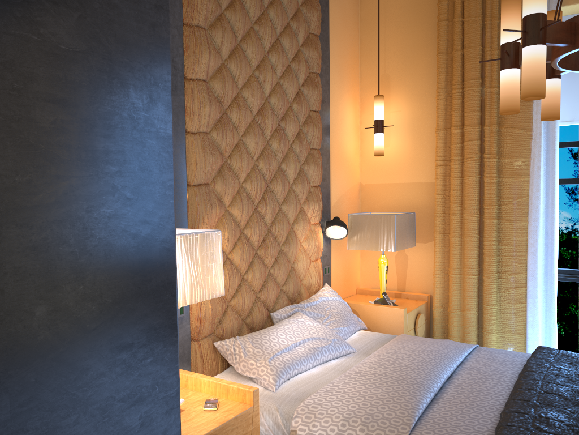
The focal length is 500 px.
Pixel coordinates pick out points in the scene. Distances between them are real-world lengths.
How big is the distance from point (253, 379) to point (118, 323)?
197cm

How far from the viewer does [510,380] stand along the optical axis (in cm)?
272

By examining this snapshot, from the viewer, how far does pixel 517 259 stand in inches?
157

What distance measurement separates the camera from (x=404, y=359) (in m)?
2.92

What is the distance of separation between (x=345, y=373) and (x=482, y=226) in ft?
6.53

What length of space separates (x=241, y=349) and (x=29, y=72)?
7.55ft

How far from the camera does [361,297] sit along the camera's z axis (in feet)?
15.3

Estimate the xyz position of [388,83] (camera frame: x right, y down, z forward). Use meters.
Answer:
(0.91, -1.33, 4.62)

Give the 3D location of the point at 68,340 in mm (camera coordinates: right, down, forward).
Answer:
(-387, 196, 877)

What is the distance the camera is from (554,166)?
151 inches

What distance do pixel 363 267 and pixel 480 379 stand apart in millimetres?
2186

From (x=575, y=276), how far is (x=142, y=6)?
416 centimetres

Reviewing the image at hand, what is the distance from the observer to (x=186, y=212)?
2.79 meters

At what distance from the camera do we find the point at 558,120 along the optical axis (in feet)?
12.6

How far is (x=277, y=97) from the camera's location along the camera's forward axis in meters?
3.44

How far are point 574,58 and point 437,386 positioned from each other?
5.70 ft

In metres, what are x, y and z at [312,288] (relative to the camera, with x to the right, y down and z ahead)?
(0.18, 0.47, 3.93)

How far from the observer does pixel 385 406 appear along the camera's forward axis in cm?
239

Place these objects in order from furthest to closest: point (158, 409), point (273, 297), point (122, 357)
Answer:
point (273, 297), point (158, 409), point (122, 357)

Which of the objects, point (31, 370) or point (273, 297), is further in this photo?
point (273, 297)

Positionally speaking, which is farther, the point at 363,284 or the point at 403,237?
the point at 363,284

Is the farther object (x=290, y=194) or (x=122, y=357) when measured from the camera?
(x=290, y=194)

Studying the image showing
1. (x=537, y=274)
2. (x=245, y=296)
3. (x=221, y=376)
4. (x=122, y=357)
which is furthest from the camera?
(x=537, y=274)
